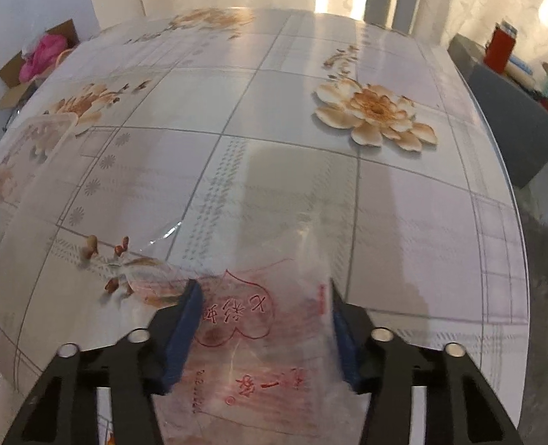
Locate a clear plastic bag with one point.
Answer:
[260, 350]

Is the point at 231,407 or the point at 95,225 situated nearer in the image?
the point at 231,407

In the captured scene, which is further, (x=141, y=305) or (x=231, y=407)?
(x=141, y=305)

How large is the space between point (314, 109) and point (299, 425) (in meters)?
0.213

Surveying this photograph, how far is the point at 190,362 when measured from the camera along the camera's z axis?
0.109 metres

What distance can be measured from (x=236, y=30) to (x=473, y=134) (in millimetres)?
318

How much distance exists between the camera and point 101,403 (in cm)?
9.1

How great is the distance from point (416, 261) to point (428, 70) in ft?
0.878

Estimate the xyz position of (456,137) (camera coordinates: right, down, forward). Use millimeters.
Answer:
(173, -80, 190)

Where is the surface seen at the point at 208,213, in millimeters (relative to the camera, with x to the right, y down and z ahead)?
(-39, -5, 149)

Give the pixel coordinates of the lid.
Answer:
(25, 156)

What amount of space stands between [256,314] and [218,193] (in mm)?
76

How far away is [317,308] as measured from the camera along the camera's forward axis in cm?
12.2

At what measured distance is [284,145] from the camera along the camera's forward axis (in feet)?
0.574

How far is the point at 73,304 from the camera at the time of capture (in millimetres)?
118

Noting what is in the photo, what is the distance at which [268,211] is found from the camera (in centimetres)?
15.0

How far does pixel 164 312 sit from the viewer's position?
89 mm

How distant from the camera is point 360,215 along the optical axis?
0.490ft

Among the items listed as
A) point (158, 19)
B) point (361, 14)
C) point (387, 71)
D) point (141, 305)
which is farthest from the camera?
point (361, 14)
